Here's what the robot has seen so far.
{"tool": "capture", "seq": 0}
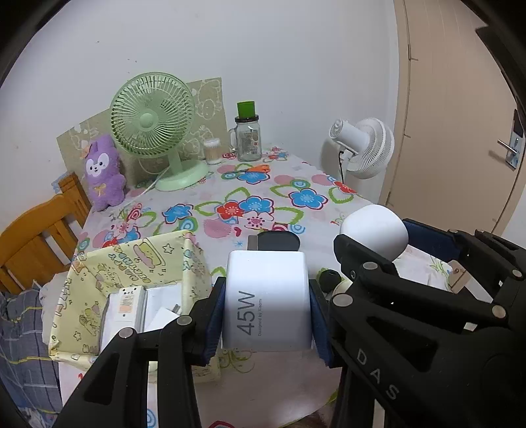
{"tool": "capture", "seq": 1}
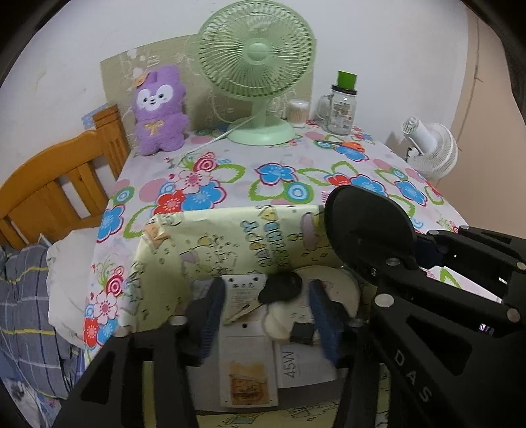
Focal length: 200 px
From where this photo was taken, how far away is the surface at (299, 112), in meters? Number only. 0.481
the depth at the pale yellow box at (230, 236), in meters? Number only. 0.150
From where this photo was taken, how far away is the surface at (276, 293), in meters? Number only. 0.161
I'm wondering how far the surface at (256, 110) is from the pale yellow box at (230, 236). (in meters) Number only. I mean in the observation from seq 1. 0.388
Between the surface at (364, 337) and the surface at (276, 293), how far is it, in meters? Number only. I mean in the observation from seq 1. 0.105
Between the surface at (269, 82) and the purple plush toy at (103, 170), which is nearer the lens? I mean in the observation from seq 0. purple plush toy at (103, 170)
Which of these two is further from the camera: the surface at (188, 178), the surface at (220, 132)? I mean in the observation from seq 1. surface at (220, 132)
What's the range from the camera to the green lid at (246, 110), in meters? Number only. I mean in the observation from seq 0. 0.503
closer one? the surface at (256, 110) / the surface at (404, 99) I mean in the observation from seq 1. surface at (256, 110)
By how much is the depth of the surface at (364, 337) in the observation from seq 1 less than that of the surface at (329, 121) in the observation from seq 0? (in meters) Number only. 0.735
